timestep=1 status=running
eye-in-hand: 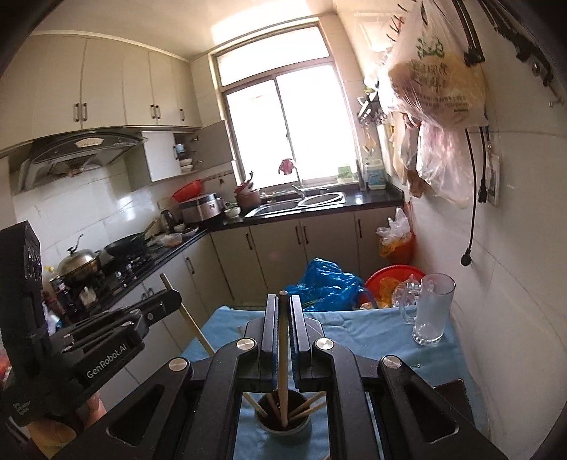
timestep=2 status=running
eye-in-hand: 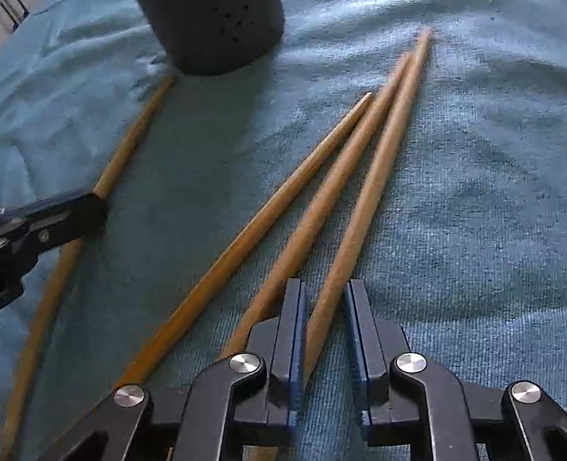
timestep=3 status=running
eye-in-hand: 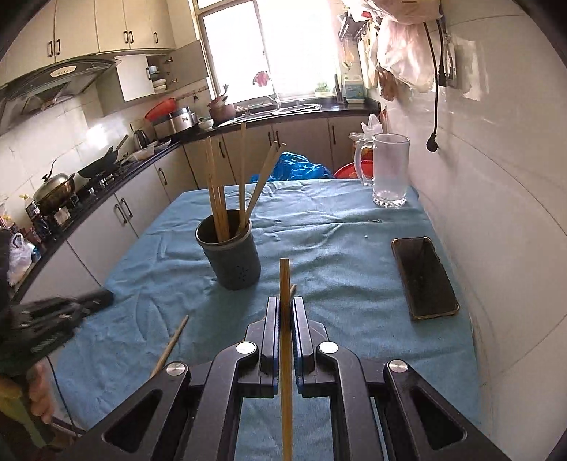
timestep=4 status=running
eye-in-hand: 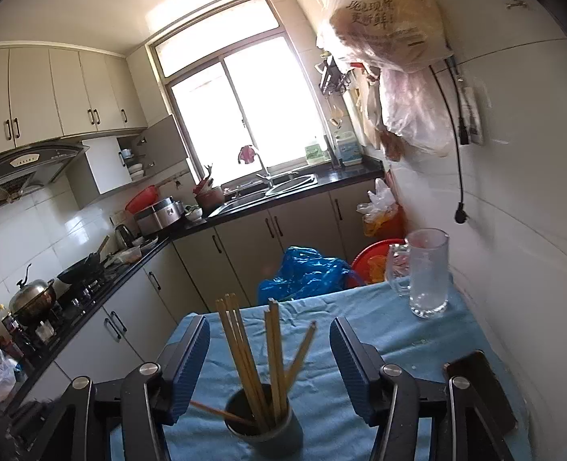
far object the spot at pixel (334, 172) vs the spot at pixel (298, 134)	spot at pixel (298, 134)
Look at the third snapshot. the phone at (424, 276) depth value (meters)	0.29
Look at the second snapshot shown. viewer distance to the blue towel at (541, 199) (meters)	0.12
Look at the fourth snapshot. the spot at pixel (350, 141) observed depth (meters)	1.63
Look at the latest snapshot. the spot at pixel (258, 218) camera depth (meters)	1.48
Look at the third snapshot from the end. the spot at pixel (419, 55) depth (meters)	0.16
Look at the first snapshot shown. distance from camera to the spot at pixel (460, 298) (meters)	0.53
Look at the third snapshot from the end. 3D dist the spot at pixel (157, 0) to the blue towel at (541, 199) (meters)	0.19
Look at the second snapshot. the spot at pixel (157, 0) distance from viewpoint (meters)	0.15
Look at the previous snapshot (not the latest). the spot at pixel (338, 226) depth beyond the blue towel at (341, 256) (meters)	0.06
